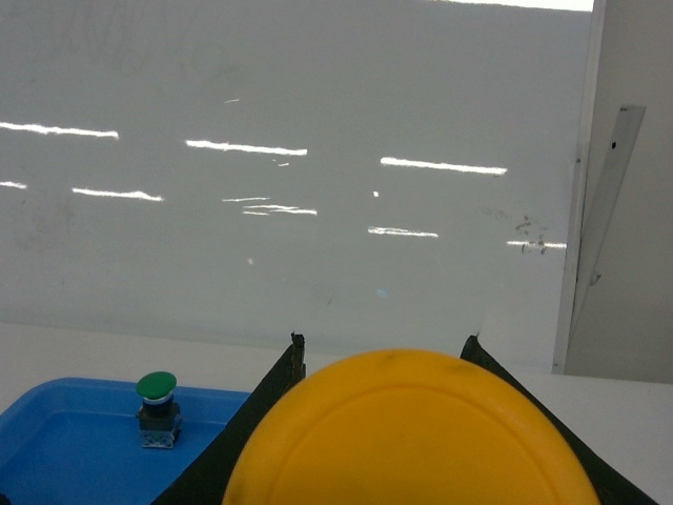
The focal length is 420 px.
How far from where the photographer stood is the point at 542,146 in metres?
0.636

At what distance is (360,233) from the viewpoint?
0.638 m

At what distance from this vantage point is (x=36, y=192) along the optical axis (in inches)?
25.12

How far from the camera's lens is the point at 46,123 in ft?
2.071

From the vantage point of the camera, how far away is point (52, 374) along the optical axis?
1.753ft

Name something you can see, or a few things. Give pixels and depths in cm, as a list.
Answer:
- grey rail (605,210): 60.6 cm
- yellow button (410,436): 6.6 cm

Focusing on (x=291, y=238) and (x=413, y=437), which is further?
(x=291, y=238)

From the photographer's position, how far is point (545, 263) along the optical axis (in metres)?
0.646

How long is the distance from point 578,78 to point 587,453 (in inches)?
28.05

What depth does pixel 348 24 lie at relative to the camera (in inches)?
24.35

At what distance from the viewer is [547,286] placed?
0.648 meters

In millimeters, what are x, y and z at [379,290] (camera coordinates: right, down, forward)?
(54, 42, 644)

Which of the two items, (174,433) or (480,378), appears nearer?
(480,378)

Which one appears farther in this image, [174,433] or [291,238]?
[291,238]

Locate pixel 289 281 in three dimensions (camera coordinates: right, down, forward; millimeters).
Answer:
(-81, 27, 643)

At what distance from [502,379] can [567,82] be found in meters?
0.685

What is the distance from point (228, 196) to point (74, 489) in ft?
1.313

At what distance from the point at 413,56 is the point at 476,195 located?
0.225 m
